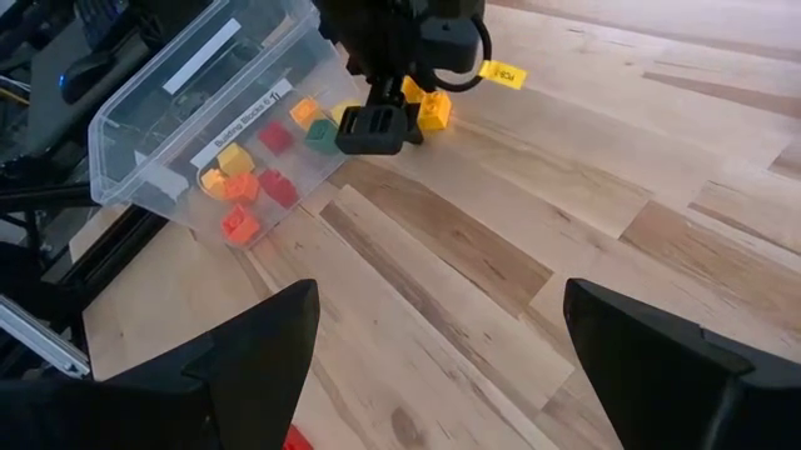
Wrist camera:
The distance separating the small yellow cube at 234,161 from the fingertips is 0.316 metres.
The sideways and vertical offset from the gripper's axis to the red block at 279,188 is 0.143 metres left and 0.056 metres down.
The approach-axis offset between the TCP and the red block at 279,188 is 0.309 metres.
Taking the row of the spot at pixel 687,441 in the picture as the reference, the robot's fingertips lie above it.
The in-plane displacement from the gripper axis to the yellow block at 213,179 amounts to 0.187 metres left and 0.034 metres down.
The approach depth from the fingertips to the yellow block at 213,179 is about 0.261 metres.
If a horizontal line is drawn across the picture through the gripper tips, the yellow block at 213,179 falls above it.
